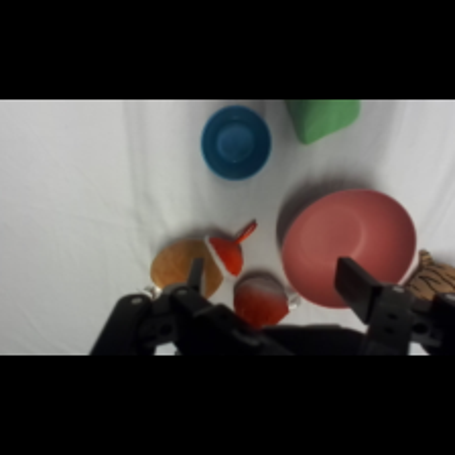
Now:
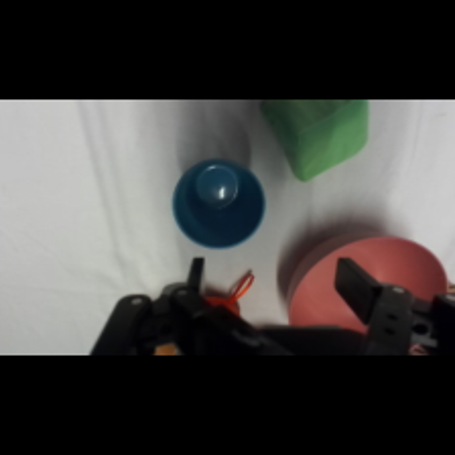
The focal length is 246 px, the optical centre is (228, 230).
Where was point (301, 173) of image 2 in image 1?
[304, 136]
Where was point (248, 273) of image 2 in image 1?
[253, 222]
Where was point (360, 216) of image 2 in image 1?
[351, 180]
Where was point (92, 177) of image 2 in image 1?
[136, 125]
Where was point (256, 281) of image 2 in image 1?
[258, 228]
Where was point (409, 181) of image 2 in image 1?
[394, 154]
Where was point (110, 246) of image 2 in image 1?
[142, 186]
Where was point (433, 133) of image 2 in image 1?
[417, 113]
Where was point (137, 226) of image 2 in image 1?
[166, 170]
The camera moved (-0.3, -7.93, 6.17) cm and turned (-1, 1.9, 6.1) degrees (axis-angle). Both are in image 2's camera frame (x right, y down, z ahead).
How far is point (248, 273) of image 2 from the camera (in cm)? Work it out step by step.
Same point in image 1: (253, 222)
Lens distortion: small
Corrected for the turn = (253, 222) rotated by (1, -1.9, -6.1) degrees = (244, 216)
Disparity in y = 216 - 273 = -57 px
Pixels from centre = 216 - 230 = -14 px
Depth = (focal length * move down - pixels from centre * move ahead) / disparity = (246 * (-7.93) - (-14) * 6.17) / (-57) = (-1950.78 - (-86.38)) / (-57) = -1864.4 / (-57) = 32.7 cm
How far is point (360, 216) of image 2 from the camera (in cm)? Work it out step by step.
Same point in image 1: (351, 180)
Lens distortion: small
Corrected for the turn = (351, 180) rotated by (1, -1.9, -6.1) degrees = (335, 164)
Disparity in y = 164 - 216 = -52 px
Pixels from centre = 164 - 230 = -66 px
Depth = (focal length * move down - pixels from centre * move ahead) / disparity = (246 * (-7.93) - (-66) * 6.17) / (-52) = (-1950.78 - (-407.22)) / (-52) = -1543.56 / (-52) = 29.7 cm
